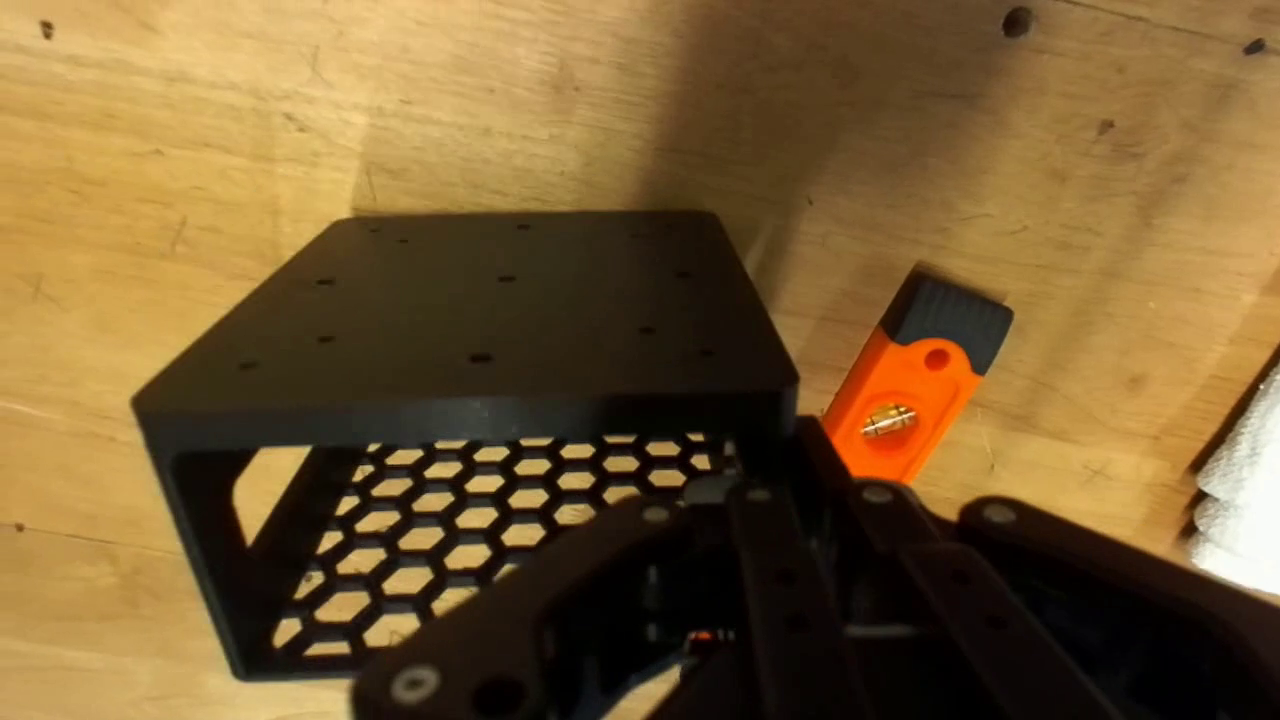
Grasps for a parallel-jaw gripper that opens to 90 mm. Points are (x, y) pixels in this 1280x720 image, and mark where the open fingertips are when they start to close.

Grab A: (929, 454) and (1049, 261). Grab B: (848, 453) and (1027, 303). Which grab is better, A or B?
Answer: B

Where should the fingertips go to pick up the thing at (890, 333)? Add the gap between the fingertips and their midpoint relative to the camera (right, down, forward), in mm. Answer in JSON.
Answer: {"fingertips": [[836, 345], [977, 396]], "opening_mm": 63, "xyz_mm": [105, 3, 291]}

